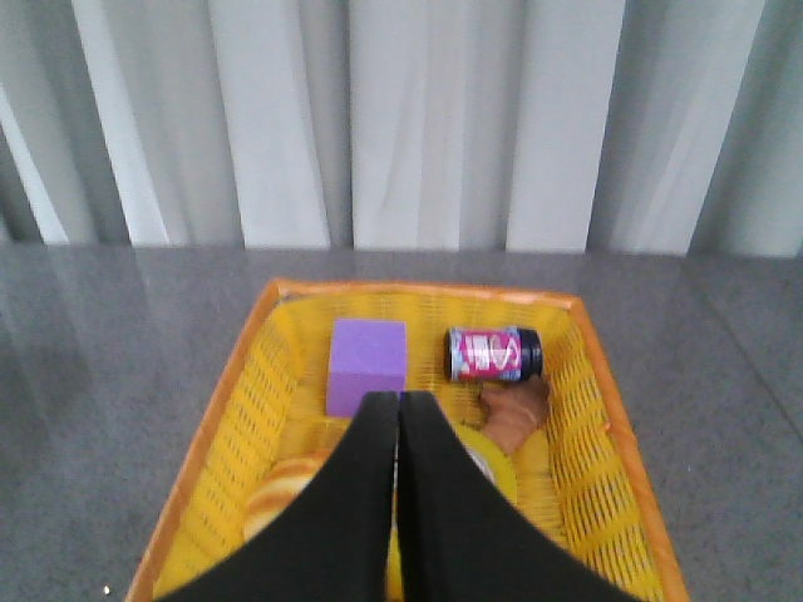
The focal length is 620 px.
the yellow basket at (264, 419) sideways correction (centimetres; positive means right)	-10.8
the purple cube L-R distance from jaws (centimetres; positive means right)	-2.8
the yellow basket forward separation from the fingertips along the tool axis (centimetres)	31.1
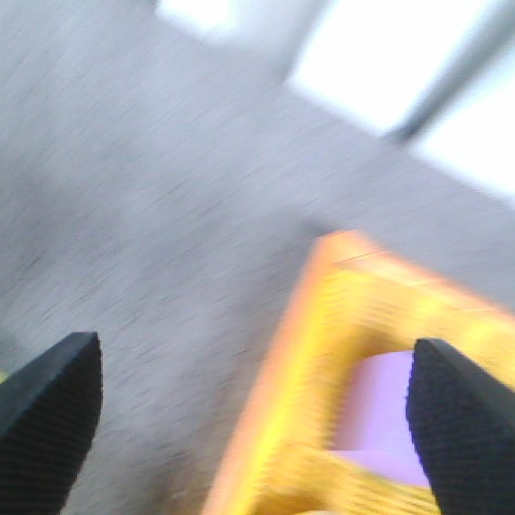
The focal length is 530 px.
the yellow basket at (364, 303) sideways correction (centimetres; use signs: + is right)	+6.6
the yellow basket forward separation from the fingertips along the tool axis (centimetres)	21.7
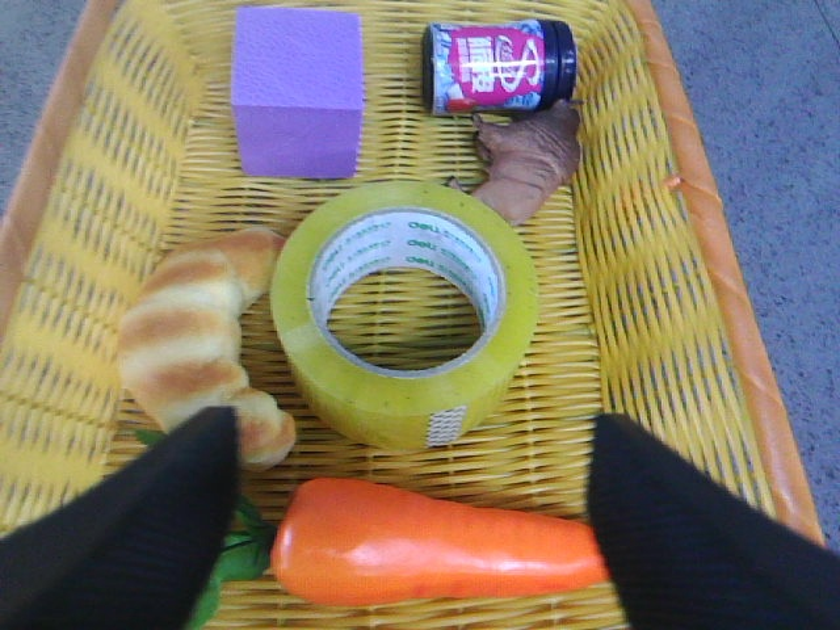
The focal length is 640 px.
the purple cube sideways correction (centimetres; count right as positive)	-6.0
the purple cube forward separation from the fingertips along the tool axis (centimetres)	22.5
